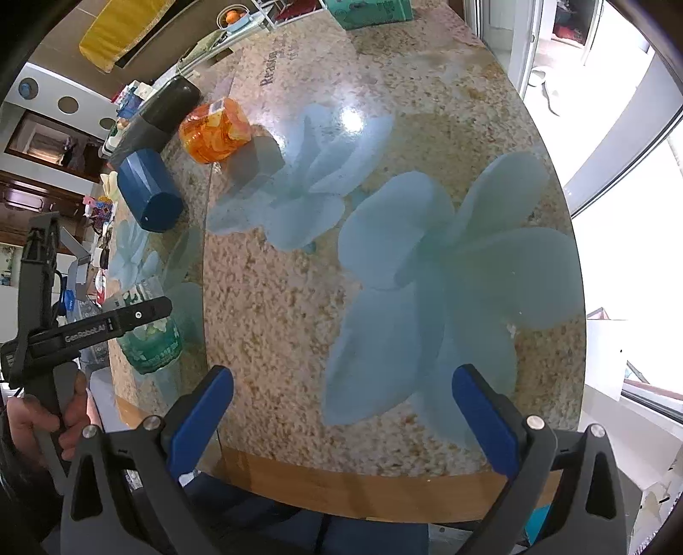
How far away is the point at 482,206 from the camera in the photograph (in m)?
0.158

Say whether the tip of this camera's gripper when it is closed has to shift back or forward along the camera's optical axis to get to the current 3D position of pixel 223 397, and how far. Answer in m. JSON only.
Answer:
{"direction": "back", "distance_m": 0.033}

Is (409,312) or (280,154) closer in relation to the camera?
(409,312)

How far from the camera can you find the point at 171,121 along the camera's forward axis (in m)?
0.270

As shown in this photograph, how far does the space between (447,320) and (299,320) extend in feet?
0.350

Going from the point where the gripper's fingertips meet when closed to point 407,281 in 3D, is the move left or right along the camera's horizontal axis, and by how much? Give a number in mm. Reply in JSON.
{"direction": "right", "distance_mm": 41}

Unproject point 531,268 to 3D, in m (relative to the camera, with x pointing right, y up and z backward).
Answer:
(0.126, 0.015, -0.144)

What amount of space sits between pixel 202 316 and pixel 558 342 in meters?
0.306

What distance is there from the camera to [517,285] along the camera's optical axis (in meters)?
0.147

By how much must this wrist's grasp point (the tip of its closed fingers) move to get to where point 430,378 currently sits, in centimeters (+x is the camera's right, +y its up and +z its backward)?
(5.6, -2.2, -3.3)

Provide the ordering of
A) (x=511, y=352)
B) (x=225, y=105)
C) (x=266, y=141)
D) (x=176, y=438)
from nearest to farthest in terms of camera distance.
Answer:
1. (x=176, y=438)
2. (x=511, y=352)
3. (x=225, y=105)
4. (x=266, y=141)

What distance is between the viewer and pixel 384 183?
182 millimetres

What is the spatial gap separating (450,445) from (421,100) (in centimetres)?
27.6

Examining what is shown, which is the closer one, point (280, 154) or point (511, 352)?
point (511, 352)

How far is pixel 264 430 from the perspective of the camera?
0.201 metres

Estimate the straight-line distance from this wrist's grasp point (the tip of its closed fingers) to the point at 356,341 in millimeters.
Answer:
52

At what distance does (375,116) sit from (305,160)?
0.073 meters

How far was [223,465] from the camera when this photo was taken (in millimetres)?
217

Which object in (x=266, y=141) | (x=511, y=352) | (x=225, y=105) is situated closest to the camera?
(x=511, y=352)

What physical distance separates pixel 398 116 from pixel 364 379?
211 millimetres

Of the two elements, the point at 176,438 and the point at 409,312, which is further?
the point at 409,312

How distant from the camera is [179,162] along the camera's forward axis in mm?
279

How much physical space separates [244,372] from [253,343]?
29 mm

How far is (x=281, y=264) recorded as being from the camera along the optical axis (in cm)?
20.5

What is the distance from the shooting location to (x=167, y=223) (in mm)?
252

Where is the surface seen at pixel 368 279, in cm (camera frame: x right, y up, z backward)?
(1.6, 0.8, -18.1)

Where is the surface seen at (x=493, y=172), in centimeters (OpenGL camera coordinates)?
(10.9, 8.7, -15.5)
